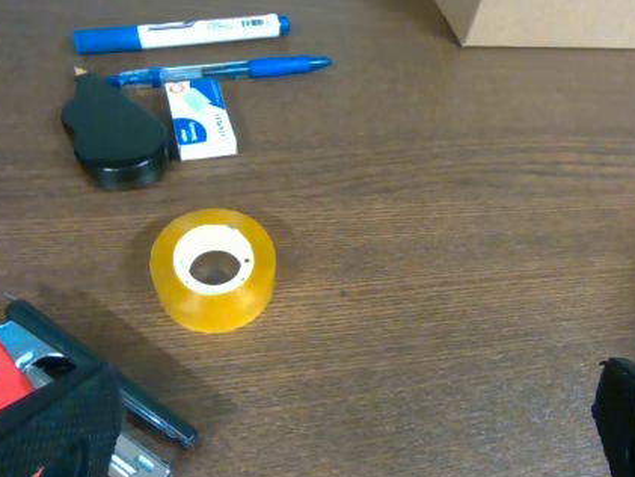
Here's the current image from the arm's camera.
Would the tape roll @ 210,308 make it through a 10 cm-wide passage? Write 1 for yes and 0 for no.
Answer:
1
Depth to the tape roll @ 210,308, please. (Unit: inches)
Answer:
Approx. 8.1 in
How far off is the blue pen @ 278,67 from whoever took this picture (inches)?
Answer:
Approx. 12.6 in
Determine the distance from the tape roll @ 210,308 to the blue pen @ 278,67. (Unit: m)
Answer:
Approx. 0.178 m
